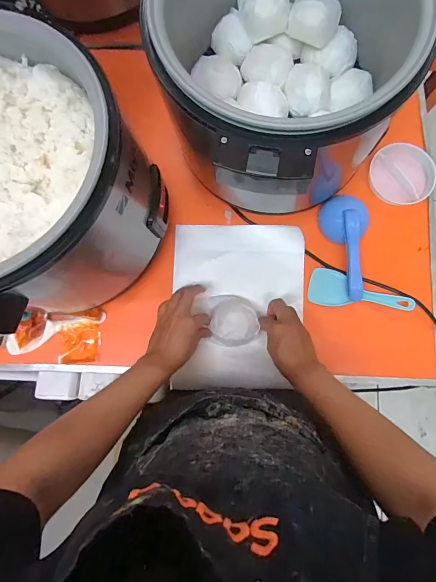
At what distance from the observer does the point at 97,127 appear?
0.402 m

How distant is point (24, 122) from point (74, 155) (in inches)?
3.65

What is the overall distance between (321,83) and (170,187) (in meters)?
0.334

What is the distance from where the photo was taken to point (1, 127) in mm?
486

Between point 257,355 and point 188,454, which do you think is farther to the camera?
point 257,355

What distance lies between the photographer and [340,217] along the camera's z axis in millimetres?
648

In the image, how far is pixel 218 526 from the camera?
0.262 m

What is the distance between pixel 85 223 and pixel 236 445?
29.6cm

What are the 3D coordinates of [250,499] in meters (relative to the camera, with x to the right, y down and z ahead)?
(0.026, 0.158, 0.288)

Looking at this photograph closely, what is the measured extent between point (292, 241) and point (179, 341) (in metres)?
0.283

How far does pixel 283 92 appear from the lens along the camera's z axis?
0.545 metres

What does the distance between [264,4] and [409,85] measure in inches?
10.81

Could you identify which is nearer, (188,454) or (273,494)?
(273,494)

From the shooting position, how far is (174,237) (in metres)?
0.711

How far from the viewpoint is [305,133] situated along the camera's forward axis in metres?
0.403

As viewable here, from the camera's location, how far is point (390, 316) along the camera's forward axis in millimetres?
684

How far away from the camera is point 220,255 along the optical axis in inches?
26.99

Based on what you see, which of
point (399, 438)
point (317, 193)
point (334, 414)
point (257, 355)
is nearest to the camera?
point (399, 438)

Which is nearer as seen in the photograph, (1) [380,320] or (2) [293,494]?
(2) [293,494]

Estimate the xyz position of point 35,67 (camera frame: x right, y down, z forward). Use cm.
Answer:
(-24.2, -29.9, 45.7)

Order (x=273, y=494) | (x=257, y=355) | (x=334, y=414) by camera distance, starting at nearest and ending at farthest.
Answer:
1. (x=273, y=494)
2. (x=334, y=414)
3. (x=257, y=355)

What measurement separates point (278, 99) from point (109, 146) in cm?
29.8

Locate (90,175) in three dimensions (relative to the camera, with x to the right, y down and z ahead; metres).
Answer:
(-0.143, -0.132, 0.397)
